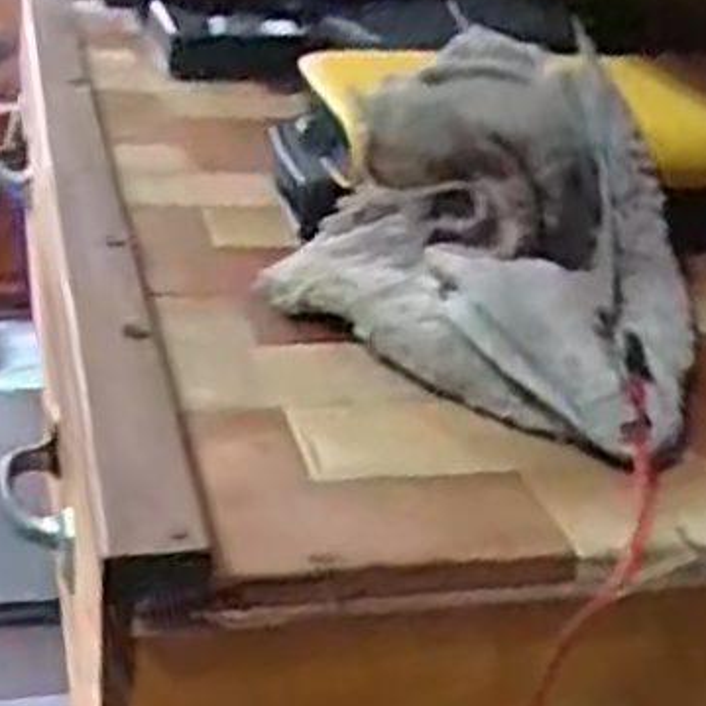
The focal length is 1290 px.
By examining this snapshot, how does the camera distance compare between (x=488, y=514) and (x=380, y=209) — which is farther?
(x=380, y=209)

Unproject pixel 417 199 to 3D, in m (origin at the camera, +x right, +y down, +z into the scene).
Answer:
(0.019, -0.046, 0.388)

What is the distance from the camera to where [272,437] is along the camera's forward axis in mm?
325

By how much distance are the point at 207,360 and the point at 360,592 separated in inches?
4.19

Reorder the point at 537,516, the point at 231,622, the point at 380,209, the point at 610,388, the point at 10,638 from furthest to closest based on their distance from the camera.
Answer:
the point at 10,638
the point at 380,209
the point at 610,388
the point at 537,516
the point at 231,622

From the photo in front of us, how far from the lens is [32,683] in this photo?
1.540 meters

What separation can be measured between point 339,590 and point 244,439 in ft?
0.200

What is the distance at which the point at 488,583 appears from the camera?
28.5 centimetres

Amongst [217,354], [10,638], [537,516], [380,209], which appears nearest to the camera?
[537,516]

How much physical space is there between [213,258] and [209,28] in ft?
0.800

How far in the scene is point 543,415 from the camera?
1.085 feet

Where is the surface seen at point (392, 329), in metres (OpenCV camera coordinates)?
(0.011, -0.006, 0.352)

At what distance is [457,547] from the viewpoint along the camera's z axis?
0.283 metres

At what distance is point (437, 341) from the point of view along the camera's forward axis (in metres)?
0.344

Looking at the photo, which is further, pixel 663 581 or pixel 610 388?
pixel 610 388

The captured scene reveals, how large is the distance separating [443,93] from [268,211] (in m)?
0.118

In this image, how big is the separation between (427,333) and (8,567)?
141.7cm

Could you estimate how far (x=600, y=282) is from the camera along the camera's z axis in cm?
38.5

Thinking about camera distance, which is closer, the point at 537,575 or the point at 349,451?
the point at 537,575

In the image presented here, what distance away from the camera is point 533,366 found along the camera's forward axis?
12.82 inches

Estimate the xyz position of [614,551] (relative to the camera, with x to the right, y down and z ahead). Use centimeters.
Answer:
(6.0, 4.5, 29.1)

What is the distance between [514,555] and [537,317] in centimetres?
7.6

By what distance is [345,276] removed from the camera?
1.238 ft
